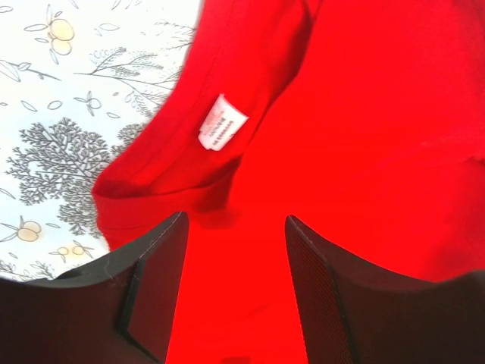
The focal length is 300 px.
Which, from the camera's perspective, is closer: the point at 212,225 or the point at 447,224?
the point at 212,225

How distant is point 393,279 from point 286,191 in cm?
14.0

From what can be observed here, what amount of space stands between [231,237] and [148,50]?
12.8cm

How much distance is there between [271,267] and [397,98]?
0.499 ft

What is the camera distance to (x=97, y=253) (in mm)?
198

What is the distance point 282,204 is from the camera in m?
0.213

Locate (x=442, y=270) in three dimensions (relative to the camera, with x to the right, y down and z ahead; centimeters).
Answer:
(20.9, 8.7, 29.9)

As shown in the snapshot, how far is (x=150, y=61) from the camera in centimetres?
15.8

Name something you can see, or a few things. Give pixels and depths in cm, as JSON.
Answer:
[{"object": "small white label", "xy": [222, 123], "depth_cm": 15.9}]

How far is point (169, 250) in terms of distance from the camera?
0.113 metres

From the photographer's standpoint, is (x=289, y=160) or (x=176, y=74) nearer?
(x=176, y=74)

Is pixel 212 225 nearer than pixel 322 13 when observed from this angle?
No

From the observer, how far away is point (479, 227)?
0.282 meters

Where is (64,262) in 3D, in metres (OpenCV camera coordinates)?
(-0.114, 0.051, 0.195)

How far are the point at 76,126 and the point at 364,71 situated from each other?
174 mm

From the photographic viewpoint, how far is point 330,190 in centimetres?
21.7

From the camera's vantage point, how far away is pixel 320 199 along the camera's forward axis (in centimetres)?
21.9

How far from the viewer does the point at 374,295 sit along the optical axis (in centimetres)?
5.2
